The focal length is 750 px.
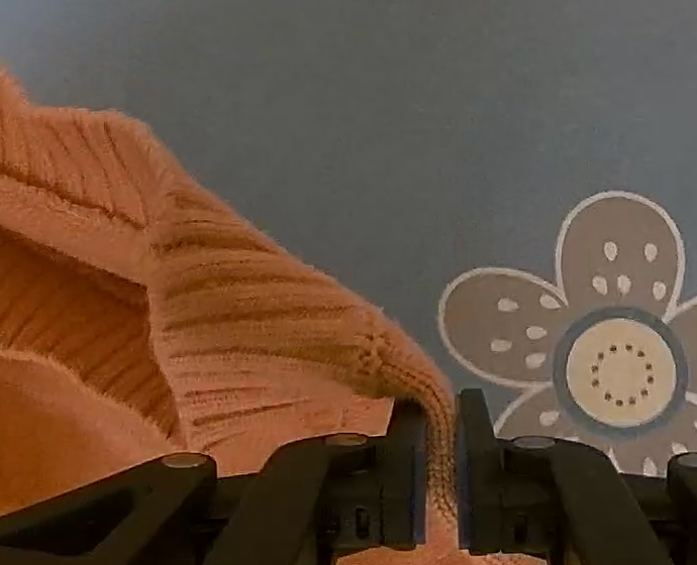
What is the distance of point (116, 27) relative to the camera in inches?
16.00

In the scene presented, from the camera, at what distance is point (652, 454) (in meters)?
0.303

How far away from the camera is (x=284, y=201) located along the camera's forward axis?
0.359 m

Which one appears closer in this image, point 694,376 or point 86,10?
point 694,376

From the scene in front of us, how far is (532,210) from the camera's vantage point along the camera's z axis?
34.7 cm

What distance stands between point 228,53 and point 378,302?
0.529 feet

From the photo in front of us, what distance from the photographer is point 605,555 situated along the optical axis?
0.068 metres

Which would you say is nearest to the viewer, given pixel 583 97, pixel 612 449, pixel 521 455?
pixel 521 455

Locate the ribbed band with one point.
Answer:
[81,248]

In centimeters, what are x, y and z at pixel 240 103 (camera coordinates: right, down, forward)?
(-5.6, -9.1, 38.0)

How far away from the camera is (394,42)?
385 millimetres

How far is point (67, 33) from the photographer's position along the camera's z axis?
16.09 inches

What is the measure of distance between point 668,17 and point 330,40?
18.7 centimetres

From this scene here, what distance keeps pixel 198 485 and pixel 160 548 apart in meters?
0.012

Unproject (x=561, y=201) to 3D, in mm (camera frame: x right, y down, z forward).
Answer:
(99, -38, 346)

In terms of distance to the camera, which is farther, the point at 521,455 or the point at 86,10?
the point at 86,10

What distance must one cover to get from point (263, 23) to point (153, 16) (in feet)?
0.221

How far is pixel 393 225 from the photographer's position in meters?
0.350
